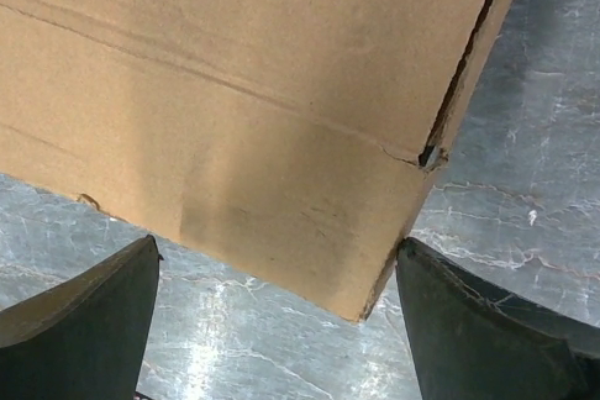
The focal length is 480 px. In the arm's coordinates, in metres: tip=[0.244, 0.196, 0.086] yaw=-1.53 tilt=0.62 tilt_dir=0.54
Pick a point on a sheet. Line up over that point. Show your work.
Sheet: pixel (195, 21)
Spot straight below the gripper: (280, 242)
Error right in the image ≈ -0.026 m
Error up in the image ≈ 0.067 m
Image right, in the arm's axes = (cos(yaw), sin(yaw)) = (cos(-1.53), sin(-1.53)) = (0.041, -0.999)
Image up, in the arm's axes = (-sin(yaw), cos(yaw)) = (0.999, 0.041)
Move = error right × image right + error up × image up = -0.026 × (0.041, -0.999) + 0.067 × (0.999, 0.041) = (0.066, 0.029) m
New position = tip + move = (0.244, 0.196) + (0.066, 0.029) = (0.310, 0.225) m
Length of the move = √(0.066² + 0.029²) = 0.072 m
Lined up before the move (within 0.02 m)? 0.072 ≥ 0.02, so no
